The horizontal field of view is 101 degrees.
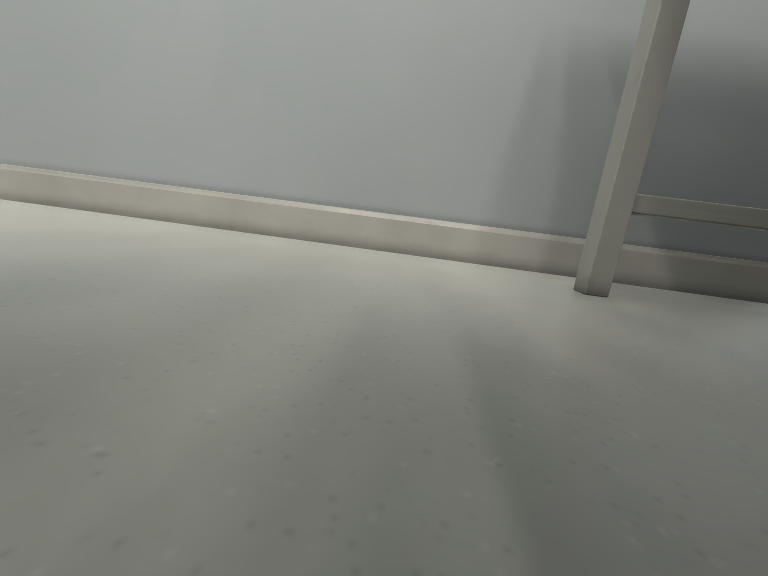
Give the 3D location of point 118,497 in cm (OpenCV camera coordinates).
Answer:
(-6.5, 5.1, 7.8)

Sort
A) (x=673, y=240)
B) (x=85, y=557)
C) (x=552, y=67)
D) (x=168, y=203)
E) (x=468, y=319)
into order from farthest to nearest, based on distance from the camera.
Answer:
(x=168, y=203) → (x=673, y=240) → (x=552, y=67) → (x=468, y=319) → (x=85, y=557)

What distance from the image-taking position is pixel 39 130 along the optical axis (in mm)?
884

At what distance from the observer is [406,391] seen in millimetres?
145

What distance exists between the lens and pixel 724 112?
28.95 inches

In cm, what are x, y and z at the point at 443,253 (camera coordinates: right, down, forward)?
(15.8, -9.1, 83.8)

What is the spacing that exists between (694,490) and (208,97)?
1.08m

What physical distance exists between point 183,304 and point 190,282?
2.78 inches

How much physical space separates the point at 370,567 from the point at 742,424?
7.83 inches

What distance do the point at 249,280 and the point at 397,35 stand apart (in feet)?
2.51

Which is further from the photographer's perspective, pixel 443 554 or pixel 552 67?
pixel 552 67

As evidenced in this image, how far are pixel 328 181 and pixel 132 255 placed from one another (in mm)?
553

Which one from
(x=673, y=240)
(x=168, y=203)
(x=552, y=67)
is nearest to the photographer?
(x=552, y=67)

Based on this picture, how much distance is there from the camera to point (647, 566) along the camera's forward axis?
7.8cm

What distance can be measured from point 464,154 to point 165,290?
748 millimetres

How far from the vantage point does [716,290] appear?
0.80 m

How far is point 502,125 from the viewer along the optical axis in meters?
0.78

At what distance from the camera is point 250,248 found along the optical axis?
1.844 feet

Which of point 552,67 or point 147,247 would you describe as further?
point 552,67

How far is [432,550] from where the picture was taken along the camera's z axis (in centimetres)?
7.5

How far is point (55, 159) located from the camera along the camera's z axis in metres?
0.90

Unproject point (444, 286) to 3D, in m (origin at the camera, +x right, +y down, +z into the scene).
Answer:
(0.083, -0.002, 0.434)

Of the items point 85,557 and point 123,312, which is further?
point 123,312
